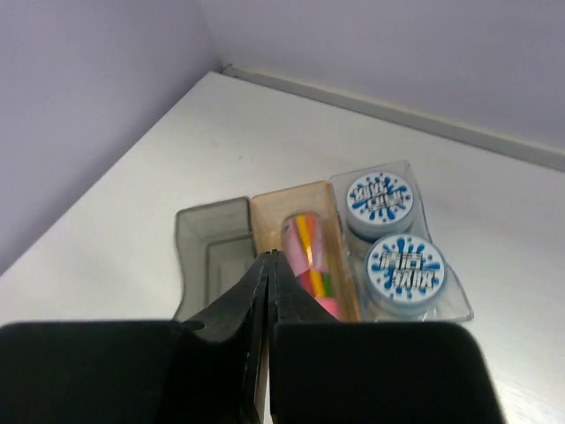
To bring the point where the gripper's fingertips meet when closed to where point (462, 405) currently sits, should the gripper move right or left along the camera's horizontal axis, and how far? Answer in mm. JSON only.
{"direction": "right", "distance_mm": 20}

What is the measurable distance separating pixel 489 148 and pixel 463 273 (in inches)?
7.18

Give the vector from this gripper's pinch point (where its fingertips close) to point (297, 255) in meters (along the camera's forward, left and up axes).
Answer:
(0.189, -0.018, -0.020)

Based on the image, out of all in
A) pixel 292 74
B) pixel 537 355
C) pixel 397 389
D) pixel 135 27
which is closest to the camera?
pixel 397 389

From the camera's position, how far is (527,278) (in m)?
0.321

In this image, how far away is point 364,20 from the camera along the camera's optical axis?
1.393 feet

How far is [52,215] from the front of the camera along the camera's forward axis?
509mm

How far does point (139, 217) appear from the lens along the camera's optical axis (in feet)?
1.516

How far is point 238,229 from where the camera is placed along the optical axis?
395 millimetres

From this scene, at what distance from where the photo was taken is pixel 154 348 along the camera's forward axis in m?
0.032

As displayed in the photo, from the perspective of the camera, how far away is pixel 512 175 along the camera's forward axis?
0.387 meters

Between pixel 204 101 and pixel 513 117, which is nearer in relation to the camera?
pixel 513 117

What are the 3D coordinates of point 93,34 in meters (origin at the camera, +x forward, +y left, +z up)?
(0.460, 0.255, 0.241)

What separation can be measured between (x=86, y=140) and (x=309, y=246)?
38.5 centimetres

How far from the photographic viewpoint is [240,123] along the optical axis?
52.9cm

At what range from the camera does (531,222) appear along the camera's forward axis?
0.351 meters

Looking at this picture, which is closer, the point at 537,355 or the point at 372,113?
the point at 537,355

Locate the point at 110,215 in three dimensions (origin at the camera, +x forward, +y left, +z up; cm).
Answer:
(47.7, 23.8, -0.1)

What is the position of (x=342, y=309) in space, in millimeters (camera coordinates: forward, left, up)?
(303, -51, -83)

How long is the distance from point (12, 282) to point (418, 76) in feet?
1.921

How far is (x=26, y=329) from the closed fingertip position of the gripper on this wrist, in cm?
11.7

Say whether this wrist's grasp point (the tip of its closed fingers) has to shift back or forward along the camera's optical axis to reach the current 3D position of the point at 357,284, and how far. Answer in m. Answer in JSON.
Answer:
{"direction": "forward", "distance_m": 0.148}

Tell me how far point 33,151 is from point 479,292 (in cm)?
55.5

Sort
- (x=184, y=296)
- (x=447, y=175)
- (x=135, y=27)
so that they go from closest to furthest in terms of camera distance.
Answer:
1. (x=184, y=296)
2. (x=447, y=175)
3. (x=135, y=27)

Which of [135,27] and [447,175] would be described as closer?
[447,175]

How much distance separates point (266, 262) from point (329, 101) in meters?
0.448

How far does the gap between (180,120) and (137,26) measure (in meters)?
0.144
